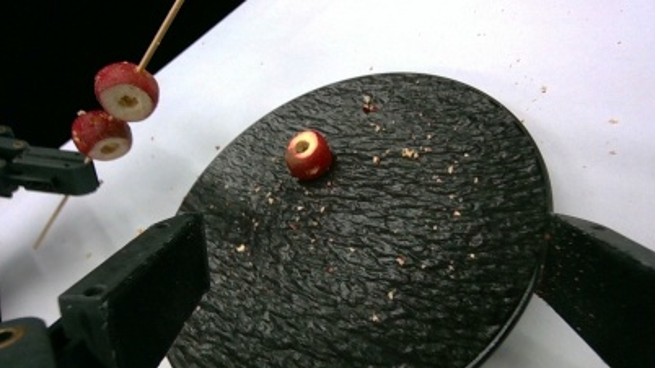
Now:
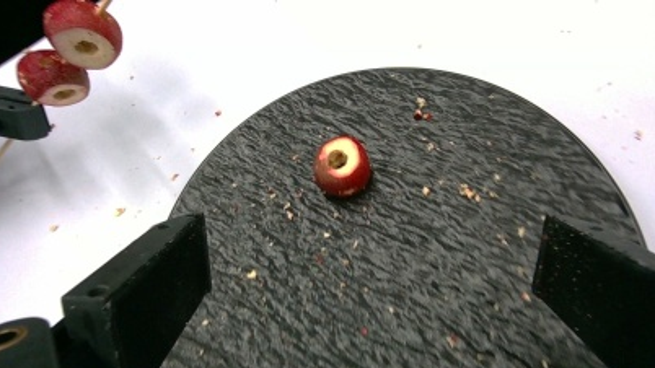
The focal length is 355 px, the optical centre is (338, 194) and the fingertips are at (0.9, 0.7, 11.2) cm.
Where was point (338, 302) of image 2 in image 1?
[309, 254]
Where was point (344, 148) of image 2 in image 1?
[306, 138]
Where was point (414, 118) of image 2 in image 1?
[364, 111]
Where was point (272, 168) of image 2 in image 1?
[256, 170]
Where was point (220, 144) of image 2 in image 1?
[215, 159]
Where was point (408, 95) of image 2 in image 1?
[357, 96]
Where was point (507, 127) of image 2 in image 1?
[433, 100]
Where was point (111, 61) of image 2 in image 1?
[149, 112]
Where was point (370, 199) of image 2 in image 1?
[333, 176]
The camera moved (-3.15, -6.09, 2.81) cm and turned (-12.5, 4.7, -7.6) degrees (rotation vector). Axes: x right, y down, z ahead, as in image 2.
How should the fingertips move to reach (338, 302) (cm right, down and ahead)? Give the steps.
Match in image 1: (309, 254)
Lens distortion: small
Corrected for the turn = (309, 254) rotated by (12.5, -4.7, 7.6) degrees = (277, 170)
Shift in y = 170 - 302 = -132 px
Pixels from centre = 170 - 194 = -24 px
Depth = (focal length * move down - pixels from centre * move ahead) / shift = (355 * (-6.09) - (-24) * 2.81) / (-132) = (-2161.95 - (-67.44)) / (-132) = -2094.51 / (-132) = 15.9 cm
Right of the camera = (x - centre x) * depth / focal length = (338 - 338) * 15.9 / 355 = 0.0 cm
Down from the camera = (y - centre y) * depth / focal length = (302 - 194) * 15.9 / 355 = 4.8 cm
From the fingertips = (right, down, depth) - fingertips = (0.0, 4.8, 15.9) - (0.9, 0.7, 11.2) = (-0.9, 4.1, 4.7) cm
Would closing now pinch that exact spot? no
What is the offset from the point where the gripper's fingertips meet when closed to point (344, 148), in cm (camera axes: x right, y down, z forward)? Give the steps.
Match in image 1: (306, 138)
Lens distortion: small
Corrected for the turn = (306, 138) rotated by (12.5, -4.7, 7.6) degrees = (287, 47)
Shift in y = 47 - 148 = -101 px
Pixels from centre = 47 - 194 = -147 px
Depth = (focal length * move down - pixels from centre * move ahead) / shift = (355 * (-6.09) - (-147) * 2.81) / (-101) = (-2161.95 - (-413.07)) / (-101) = -1748.88 / (-101) = 17.3 cm
Right of the camera = (x - centre x) * depth / focal length = (344 - 338) * 17.3 / 355 = 0.3 cm
Down from the camera = (y - centre y) * depth / focal length = (148 - 194) * 17.3 / 355 = -2.2 cm
From the fingertips = (right, down, depth) - fingertips = (0.3, -2.2, 17.3) - (0.9, 0.7, 11.2) = (-0.6, -2.9, 6.1) cm
Would closing now pinch that exact spot? no
